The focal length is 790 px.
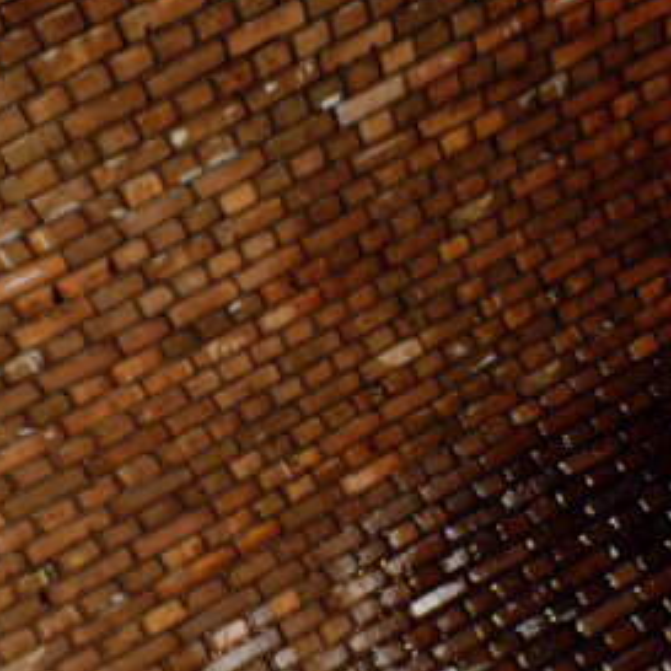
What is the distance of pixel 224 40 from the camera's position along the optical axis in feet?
7.91

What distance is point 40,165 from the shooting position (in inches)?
92.9

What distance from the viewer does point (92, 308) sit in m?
2.66

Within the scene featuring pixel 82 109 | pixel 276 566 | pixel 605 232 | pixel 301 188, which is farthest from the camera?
pixel 605 232

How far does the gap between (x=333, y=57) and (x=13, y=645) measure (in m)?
2.38

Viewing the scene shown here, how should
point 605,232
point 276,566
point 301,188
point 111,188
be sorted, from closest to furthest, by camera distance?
point 111,188, point 301,188, point 276,566, point 605,232

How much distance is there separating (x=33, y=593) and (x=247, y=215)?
161cm

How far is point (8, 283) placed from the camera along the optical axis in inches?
98.4

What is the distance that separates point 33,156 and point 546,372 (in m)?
2.10

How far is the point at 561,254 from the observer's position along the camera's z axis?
3.23 m

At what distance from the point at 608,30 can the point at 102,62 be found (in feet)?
6.01

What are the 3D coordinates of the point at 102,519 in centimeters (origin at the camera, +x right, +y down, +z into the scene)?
(-89, 70, 287)

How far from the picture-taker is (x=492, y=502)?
3.18m

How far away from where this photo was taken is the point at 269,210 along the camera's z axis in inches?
109

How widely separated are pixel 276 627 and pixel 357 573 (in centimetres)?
38

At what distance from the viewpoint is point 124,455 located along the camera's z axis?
2.86 m

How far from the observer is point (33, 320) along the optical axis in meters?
2.59

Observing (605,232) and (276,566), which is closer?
(276,566)

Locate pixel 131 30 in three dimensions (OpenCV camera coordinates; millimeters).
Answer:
(-583, -851, 2255)

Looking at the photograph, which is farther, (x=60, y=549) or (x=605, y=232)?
(x=605, y=232)

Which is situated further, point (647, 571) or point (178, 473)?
point (647, 571)

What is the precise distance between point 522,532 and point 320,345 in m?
1.11

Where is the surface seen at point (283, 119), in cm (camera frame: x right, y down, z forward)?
(-18, -70, 264)
